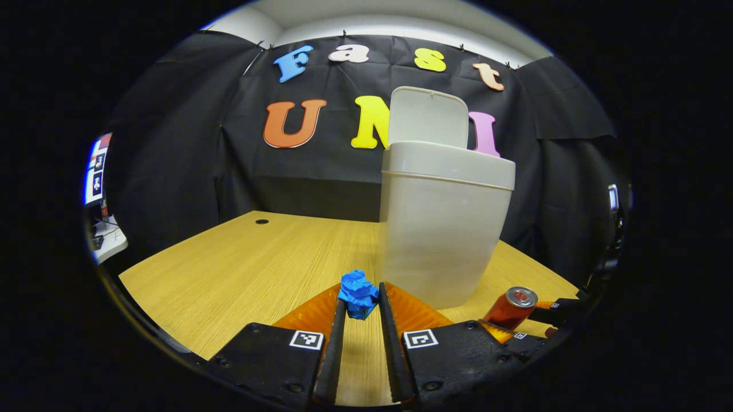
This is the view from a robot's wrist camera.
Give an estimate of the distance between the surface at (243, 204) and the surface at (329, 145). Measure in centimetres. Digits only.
52.4
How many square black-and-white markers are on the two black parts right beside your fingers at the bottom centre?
There are two markers, one on each side.
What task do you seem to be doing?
Putting crumpled blue trash in a bin
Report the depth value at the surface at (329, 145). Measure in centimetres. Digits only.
73.3
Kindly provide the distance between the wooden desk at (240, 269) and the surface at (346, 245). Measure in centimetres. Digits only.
29.2
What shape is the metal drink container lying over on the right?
A cylinder
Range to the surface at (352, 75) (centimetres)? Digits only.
67.4
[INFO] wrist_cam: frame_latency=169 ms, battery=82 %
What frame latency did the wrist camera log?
The logged frame latency was 169 ms.
